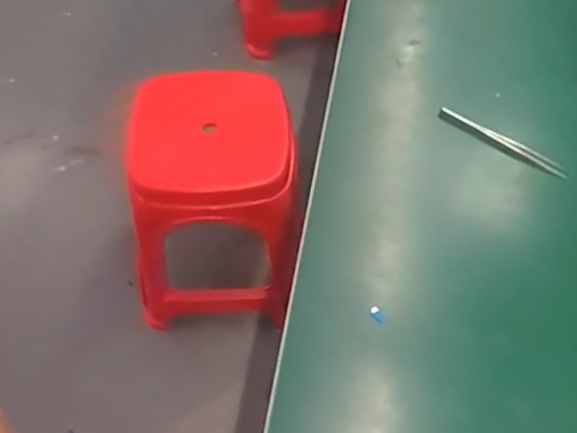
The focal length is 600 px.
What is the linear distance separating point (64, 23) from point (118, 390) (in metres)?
1.151

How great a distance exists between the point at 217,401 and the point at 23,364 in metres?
0.397

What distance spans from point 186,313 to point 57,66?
1.025 m

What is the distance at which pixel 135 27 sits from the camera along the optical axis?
178.9 centimetres

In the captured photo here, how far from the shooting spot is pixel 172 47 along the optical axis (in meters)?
1.830

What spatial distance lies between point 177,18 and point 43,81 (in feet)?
1.502

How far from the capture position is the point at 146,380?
116.8 centimetres

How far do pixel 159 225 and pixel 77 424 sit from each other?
439mm

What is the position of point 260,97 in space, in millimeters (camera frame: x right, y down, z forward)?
(-47, -202, 1012)

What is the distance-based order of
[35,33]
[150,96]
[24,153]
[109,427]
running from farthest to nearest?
[35,33] > [24,153] > [109,427] > [150,96]

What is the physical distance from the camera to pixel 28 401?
1.126m

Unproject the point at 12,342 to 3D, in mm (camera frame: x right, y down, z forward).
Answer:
(-568, 258, 1203)

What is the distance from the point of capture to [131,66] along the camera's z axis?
180.8 cm

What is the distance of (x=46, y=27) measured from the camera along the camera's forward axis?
1.768m

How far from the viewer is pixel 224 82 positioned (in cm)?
103.0

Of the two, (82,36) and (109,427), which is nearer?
(109,427)

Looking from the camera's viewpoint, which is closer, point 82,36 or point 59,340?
point 59,340

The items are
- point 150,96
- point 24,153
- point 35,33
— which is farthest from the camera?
point 35,33

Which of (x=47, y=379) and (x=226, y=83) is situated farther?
(x=47, y=379)

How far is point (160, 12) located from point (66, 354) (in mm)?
1082

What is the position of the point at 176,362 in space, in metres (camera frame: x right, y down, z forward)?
(-0.223, 0.291, 1.183)

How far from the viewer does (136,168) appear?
93.7 centimetres

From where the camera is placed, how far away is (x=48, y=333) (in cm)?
120.7
